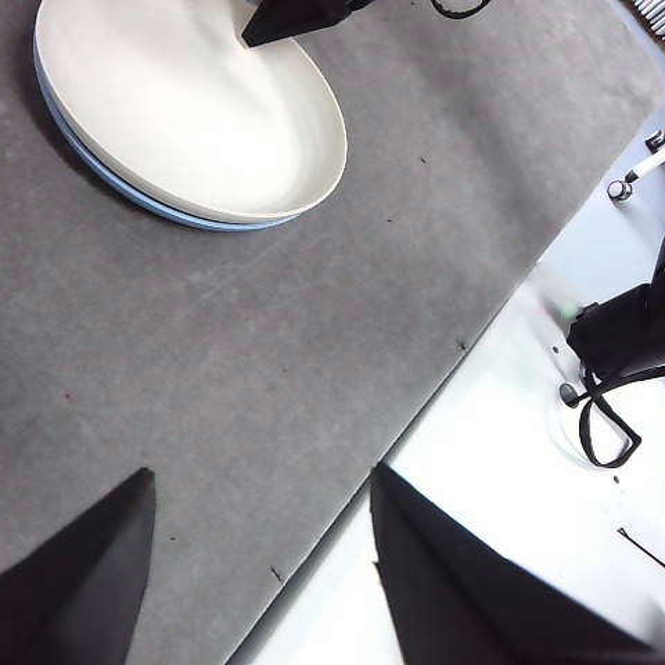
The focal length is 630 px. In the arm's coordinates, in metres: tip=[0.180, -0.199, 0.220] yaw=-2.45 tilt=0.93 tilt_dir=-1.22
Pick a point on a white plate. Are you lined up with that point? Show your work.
White plate: at (184, 96)
Going straight down, the gripper lands at: (90, 593)
Error right in the picture ~ 0.018 m
Error up in the picture ~ 0.303 m
Picture right, in the arm's axes = (cos(yaw), sin(yaw)) = (cos(-2.45), sin(-2.45)) = (-0.770, -0.638)
Picture up, in the arm's axes = (-sin(yaw), cos(yaw)) = (0.638, -0.770)
Move = error right * picture right + error up * picture up = 0.018 * (-0.770, -0.638) + 0.303 * (0.638, -0.770) = (0.179, -0.245) m
New position = tip + move = (0.180, -0.199) + (0.179, -0.245) = (0.359, -0.444) m
Length of the move = sqrt(0.179**2 + (-0.245)**2) = 0.303 m
Lined up (within 0.02 m)? 0.303 >= 0.02, so no
